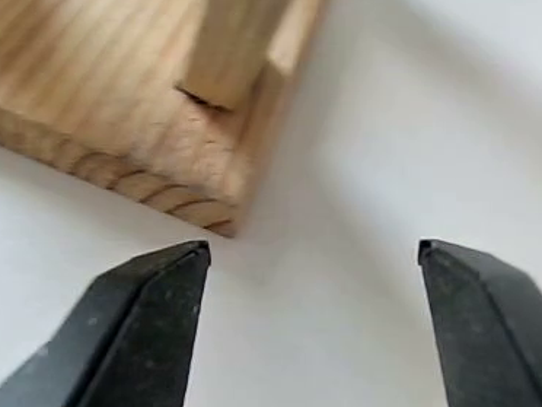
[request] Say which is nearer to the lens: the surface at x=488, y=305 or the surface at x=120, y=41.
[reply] The surface at x=488, y=305 sits closer.
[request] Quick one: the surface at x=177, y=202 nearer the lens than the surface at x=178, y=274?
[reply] No.
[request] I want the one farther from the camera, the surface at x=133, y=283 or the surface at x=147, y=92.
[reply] The surface at x=147, y=92 is farther.
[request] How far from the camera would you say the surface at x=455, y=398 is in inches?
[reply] Around 3.0 in.
